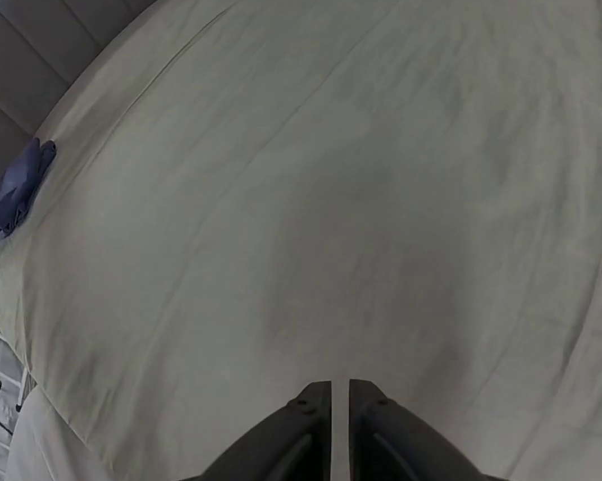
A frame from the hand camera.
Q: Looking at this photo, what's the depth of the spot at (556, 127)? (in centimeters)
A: 15.3 cm
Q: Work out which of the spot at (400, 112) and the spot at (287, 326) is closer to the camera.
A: the spot at (287, 326)
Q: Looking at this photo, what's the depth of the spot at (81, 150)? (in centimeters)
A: 36.9 cm
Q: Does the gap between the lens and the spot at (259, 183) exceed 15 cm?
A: yep
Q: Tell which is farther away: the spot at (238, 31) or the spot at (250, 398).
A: the spot at (238, 31)
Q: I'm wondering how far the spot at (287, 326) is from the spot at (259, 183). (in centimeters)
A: 9.9 cm
